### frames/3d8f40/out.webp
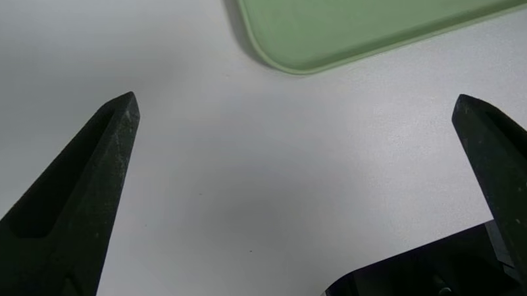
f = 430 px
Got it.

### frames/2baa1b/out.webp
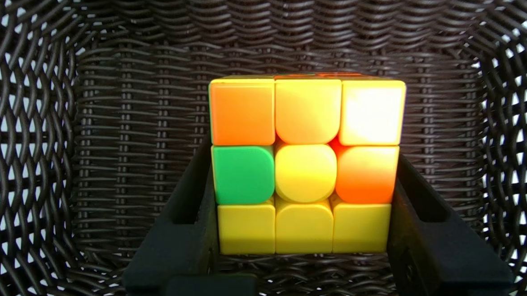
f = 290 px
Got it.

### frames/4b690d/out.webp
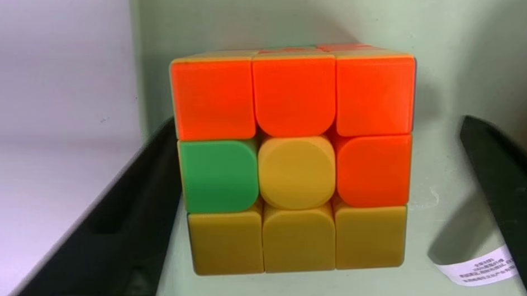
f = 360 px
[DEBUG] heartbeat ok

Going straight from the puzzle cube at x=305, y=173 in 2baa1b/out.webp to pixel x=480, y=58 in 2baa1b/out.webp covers 14.2cm.
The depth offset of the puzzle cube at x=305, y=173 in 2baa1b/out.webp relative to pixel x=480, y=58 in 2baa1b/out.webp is -6.6cm.
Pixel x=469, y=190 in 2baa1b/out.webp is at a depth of 16.1cm.
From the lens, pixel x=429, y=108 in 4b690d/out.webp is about 13.6cm away.
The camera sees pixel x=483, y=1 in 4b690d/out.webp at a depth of 12.3cm.
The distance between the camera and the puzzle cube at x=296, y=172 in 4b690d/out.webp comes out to 8.7cm.
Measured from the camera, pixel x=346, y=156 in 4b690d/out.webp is 8.6cm away.
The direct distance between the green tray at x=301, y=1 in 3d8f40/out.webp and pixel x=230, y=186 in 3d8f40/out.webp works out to 12.6cm.
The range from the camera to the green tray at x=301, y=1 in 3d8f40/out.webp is 26.0cm.
